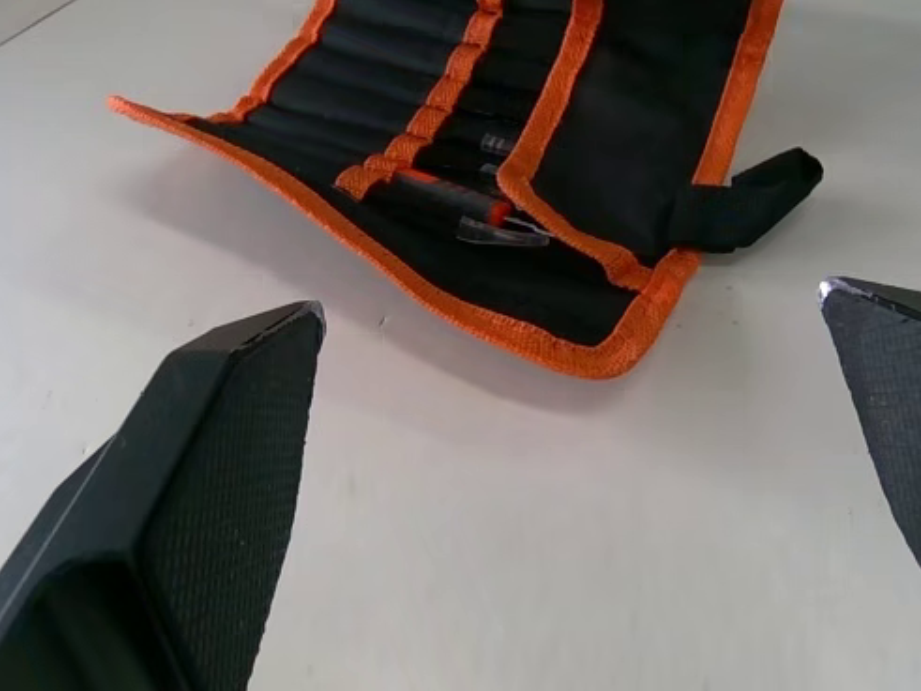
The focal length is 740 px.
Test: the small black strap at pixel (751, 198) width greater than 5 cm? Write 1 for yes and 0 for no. 0
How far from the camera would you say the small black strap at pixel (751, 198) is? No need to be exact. 8 in.
